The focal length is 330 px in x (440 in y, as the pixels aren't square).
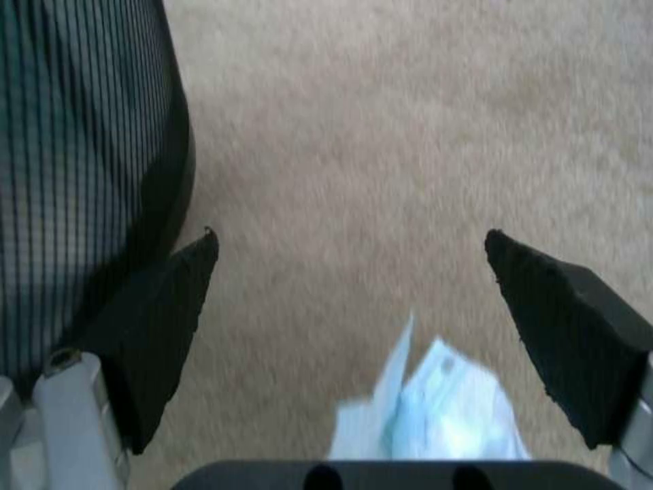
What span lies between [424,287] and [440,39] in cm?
19.8

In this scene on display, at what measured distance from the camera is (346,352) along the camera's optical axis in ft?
0.509

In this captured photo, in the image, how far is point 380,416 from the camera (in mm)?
141

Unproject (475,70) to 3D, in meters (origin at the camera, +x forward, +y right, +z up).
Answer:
(0.266, 0.117, 0.102)

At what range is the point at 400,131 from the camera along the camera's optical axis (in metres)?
0.230

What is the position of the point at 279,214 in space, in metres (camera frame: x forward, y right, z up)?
(0.195, -0.029, 0.011)

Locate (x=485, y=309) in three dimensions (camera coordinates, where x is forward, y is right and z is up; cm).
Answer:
(16.4, 7.8, -2.6)

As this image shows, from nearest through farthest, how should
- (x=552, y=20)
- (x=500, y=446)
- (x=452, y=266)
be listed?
1. (x=500, y=446)
2. (x=452, y=266)
3. (x=552, y=20)

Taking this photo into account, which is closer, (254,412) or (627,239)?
(254,412)

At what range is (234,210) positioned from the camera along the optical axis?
197 mm

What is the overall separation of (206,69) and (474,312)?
23.8 cm

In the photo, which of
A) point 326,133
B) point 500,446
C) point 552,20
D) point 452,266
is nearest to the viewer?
point 500,446

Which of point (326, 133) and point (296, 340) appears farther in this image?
point (326, 133)

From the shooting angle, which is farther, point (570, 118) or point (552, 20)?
point (552, 20)

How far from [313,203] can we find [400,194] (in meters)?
0.053

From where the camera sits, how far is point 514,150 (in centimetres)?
21.9

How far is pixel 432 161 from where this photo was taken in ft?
0.704

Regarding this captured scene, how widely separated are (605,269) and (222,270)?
7.95 inches

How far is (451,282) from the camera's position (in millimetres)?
172

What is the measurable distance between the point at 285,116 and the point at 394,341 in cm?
14.5

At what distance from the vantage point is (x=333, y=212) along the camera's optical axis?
19.5 centimetres

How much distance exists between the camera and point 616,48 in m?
0.281

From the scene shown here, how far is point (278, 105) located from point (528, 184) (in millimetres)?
172
